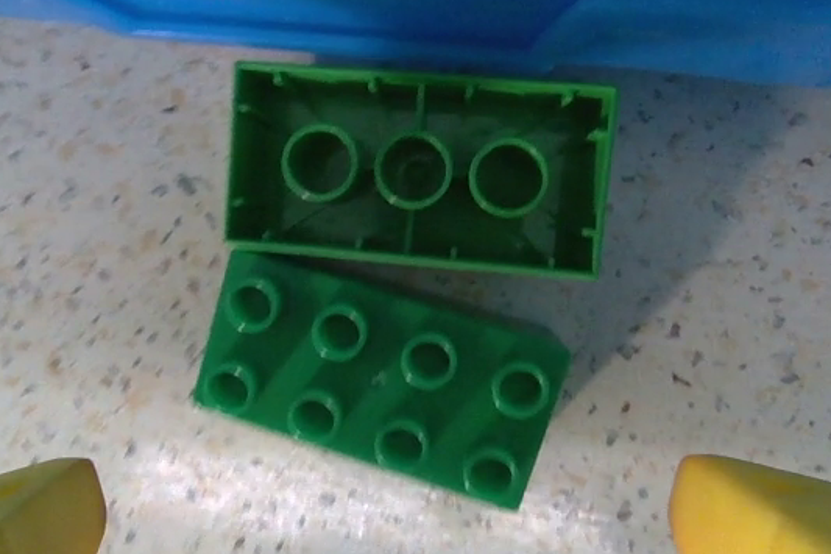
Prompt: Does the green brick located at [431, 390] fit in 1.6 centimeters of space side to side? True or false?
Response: false

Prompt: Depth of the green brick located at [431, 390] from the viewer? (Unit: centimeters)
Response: about 10.9 centimeters

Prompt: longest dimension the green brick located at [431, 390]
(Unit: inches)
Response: about 2.4 inches

